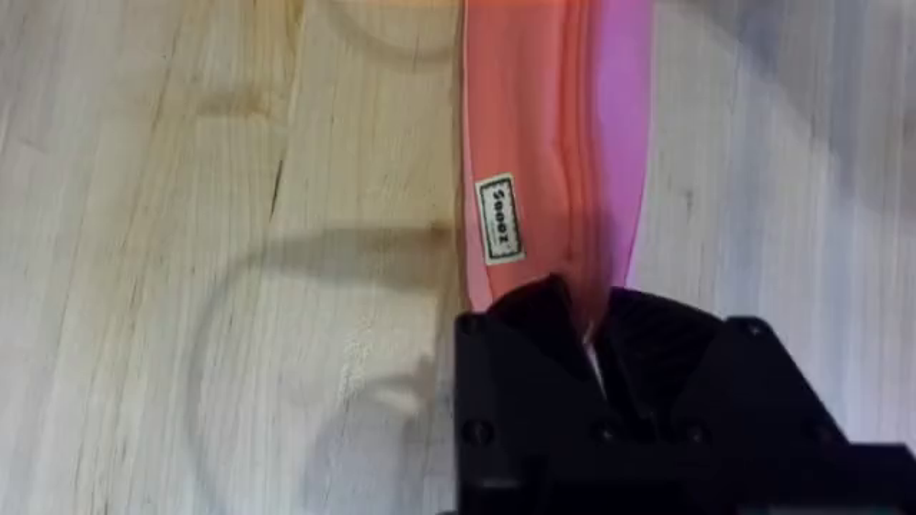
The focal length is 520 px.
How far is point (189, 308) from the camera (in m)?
0.255
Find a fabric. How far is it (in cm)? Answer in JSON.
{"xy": [554, 50], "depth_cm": 19.0}
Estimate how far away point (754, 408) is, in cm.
11.2
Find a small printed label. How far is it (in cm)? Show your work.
Pixel: (504, 249)
Edge pixels: (492, 177), (505, 262)
Span in the image = sqrt((505 - 492)**2 + (262 - 177)**2) = 86 px
Actual span ~ 3.6 cm
Depth = focal length * actual span / span in the image = 520 * 3.6 / 86 = 21.8 cm
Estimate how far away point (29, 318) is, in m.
0.252
